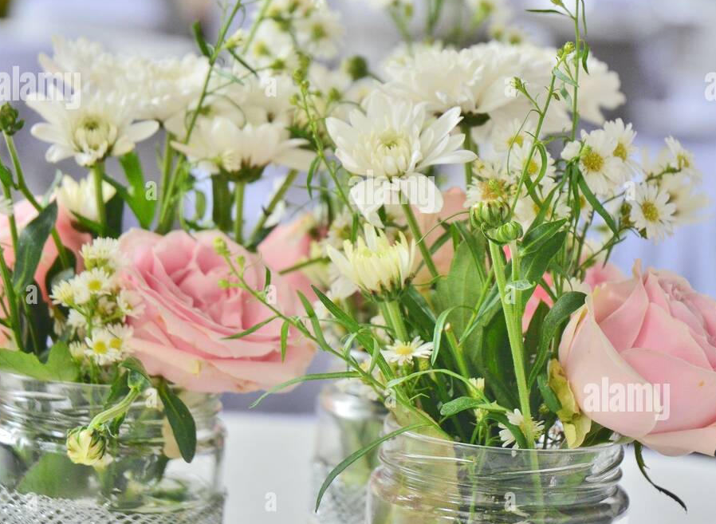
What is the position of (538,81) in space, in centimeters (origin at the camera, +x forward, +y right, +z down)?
(46, 8, -8)

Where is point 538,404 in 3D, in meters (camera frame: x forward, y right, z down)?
(0.45, 0.07, 0.06)

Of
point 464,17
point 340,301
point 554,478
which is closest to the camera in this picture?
point 554,478

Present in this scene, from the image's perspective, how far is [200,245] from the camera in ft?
1.64

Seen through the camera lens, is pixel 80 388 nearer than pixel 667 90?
Yes

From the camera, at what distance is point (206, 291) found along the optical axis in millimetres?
487

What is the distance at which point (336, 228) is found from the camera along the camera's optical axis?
506mm

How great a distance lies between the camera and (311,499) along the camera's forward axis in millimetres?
698

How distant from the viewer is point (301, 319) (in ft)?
1.71

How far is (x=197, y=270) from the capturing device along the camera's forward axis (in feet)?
1.61

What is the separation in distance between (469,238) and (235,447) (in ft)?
1.42

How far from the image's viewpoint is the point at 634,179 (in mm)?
464

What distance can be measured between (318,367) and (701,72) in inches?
123

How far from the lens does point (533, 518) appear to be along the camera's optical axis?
0.44m

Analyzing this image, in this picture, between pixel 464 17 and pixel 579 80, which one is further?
pixel 464 17

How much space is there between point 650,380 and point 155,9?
2.94m

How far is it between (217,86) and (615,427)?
245 millimetres

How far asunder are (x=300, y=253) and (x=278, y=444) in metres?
0.31

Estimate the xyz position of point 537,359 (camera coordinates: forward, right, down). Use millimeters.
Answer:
(441, 72, 39)

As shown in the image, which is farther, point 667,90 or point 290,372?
point 667,90

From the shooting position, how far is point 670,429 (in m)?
0.43

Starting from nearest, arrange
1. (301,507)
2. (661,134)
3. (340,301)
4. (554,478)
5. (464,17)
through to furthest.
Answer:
(554,478) < (340,301) < (301,507) < (464,17) < (661,134)

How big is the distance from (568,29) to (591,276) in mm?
3147
